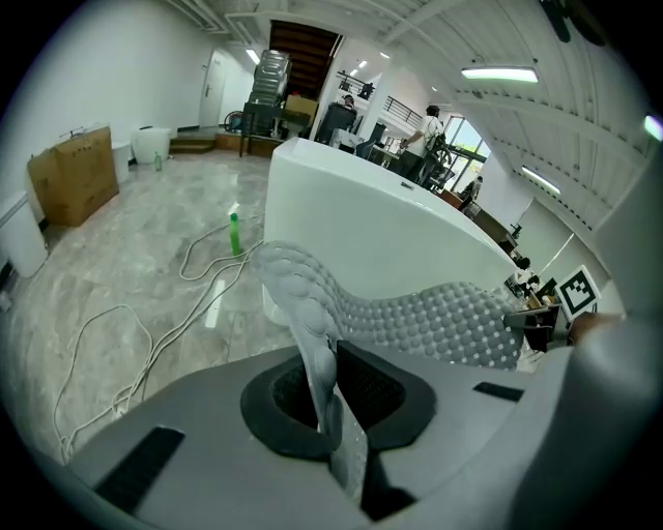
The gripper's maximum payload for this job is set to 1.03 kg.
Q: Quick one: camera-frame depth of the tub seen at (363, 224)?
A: 29.0 centimeters
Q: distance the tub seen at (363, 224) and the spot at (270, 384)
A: 28.1 centimeters
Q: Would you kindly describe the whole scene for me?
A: This is a wide fisheye view of a bright indoor workspace with white walls, a high ceiling and a grey marbled floor. A grey, bumpy-textured gripper is in the foreground, in front of a large smooth white object. Loose cables and a green item are on the floor to the left, and people and desks are visible in the background.
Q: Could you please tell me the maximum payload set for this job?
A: The maximum payload for this job is 1.03 kg.
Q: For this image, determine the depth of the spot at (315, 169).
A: 21.6 centimeters
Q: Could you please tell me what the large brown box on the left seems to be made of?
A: It seems to be cardboard.
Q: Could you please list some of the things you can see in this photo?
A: I can see a cardboard box, white bins, a green bottle-like object, pale cables, stacked chairs, a large white curved surface, a black-and-white square marker and a few people.
